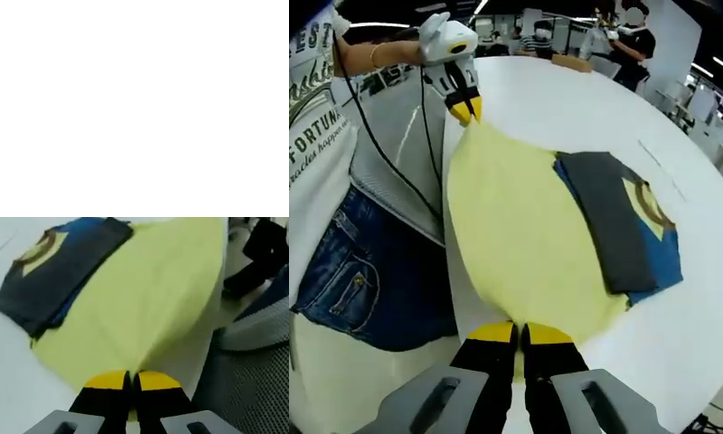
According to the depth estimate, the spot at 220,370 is 21.5 cm from the camera.
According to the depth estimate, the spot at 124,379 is 10.4 cm from the camera.
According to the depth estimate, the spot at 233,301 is 120.0 cm from the camera.
